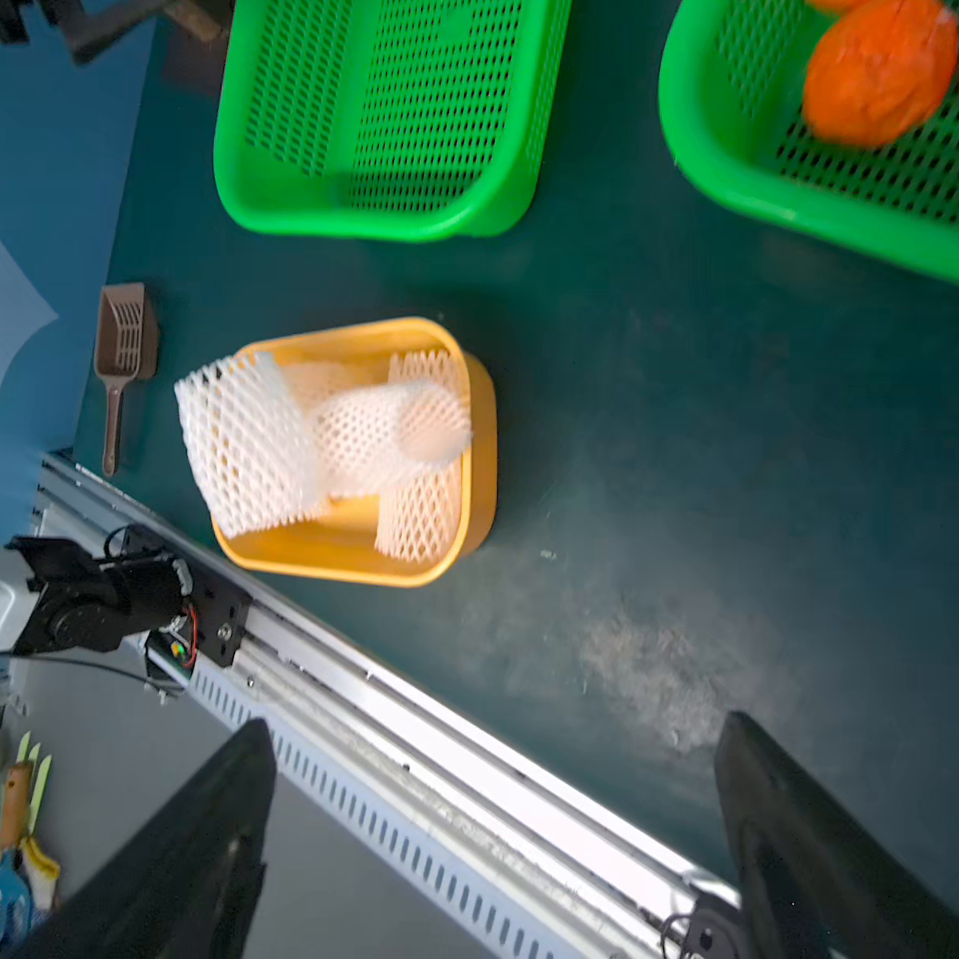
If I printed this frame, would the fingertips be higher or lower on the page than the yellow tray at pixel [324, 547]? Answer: lower
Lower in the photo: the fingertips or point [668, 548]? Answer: the fingertips
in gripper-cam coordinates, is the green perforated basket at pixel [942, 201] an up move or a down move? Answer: up
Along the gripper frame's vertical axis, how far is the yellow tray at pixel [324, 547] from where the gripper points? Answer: 0.174 meters down
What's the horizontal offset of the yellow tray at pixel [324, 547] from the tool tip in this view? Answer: 0.132 meters to the left
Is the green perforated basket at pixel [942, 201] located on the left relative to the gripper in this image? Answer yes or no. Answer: no
